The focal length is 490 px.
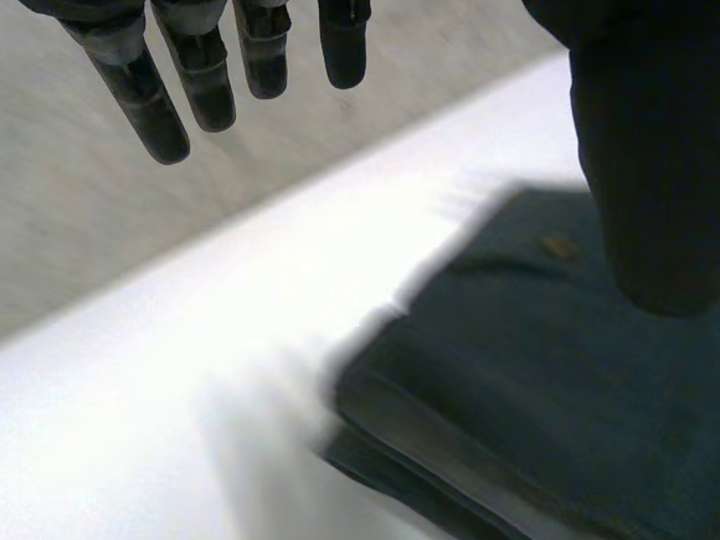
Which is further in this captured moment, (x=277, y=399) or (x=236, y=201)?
(x=236, y=201)

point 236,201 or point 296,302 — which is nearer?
point 296,302

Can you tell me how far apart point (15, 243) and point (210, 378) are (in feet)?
1.016

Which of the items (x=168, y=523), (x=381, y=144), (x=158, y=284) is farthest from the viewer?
(x=381, y=144)

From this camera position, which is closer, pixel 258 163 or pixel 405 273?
pixel 405 273

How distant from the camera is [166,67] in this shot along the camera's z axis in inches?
22.13

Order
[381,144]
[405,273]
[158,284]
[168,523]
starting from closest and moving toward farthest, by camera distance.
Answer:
[168,523] < [405,273] < [158,284] < [381,144]

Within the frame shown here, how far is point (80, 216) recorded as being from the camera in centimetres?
56.5

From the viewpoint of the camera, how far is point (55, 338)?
537 millimetres

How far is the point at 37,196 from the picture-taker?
539 millimetres

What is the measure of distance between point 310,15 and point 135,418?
1.715 feet

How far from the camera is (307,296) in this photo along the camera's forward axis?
473 mm

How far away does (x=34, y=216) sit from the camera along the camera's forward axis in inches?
21.34

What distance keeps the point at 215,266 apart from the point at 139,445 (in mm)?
238

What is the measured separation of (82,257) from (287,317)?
11.72 inches

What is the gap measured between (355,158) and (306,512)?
0.518 meters

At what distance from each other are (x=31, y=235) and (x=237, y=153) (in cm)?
25.6

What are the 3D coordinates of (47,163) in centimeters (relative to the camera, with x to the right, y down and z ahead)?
(-34.5, -11.8, 53.4)

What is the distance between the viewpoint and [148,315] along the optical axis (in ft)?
1.713

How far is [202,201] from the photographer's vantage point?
63.2 cm

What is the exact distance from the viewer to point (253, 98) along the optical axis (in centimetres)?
62.3

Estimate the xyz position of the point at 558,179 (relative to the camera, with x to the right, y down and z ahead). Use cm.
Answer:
(21.8, -10.0, 53.6)

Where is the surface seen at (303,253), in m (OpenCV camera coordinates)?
(-0.062, -0.018, 0.535)
